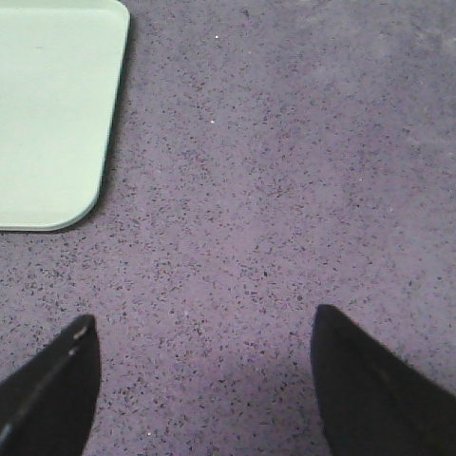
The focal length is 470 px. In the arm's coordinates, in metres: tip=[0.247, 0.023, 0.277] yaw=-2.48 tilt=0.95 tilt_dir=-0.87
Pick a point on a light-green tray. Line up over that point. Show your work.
Light-green tray: at (9, 81)
Spot straight below the gripper: (233, 449)
Offset right in the image: about -0.181 m
Offset up in the image: about 0.293 m
Image right, in the arm's axes = (cos(yaw), sin(yaw)) = (cos(-2.48), sin(-2.48)) = (-0.789, -0.614)
Image up, in the arm's axes = (-sin(yaw), cos(yaw)) = (0.614, -0.789)
Move = offset right * image right + offset up * image up = -0.181 * (-0.789, -0.614) + 0.293 * (0.614, -0.789) = (0.323, -0.120) m
Goal = tip + move = (0.247, 0.023) + (0.323, -0.120) = (0.570, -0.097) m
Distance to move = sqrt(0.323^2 + (-0.120)^2) = 0.345 m
Already lined up (within 0.02 m)? 0.345 >= 0.02, so no
